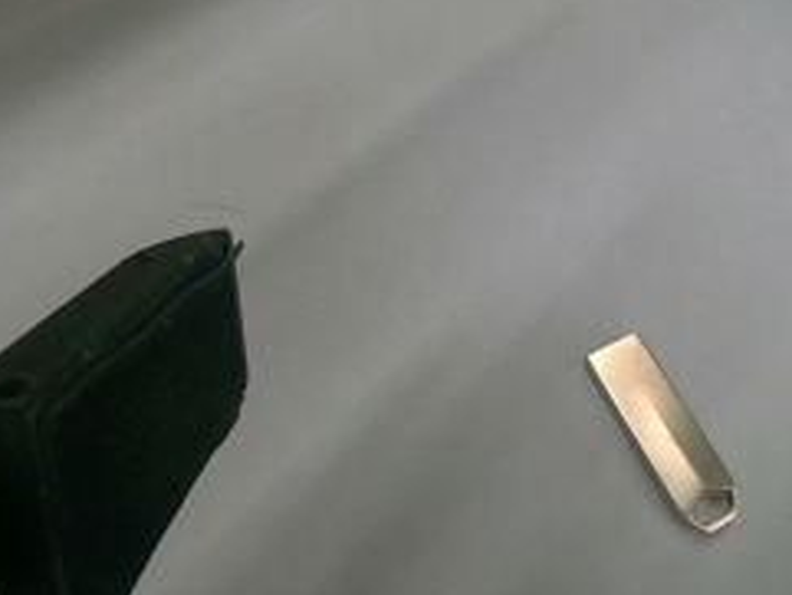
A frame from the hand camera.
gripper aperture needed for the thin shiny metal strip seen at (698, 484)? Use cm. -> 1.2cm
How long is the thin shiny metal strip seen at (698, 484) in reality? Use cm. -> 3.9cm
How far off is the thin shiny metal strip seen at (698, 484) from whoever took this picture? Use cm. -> 12.9cm
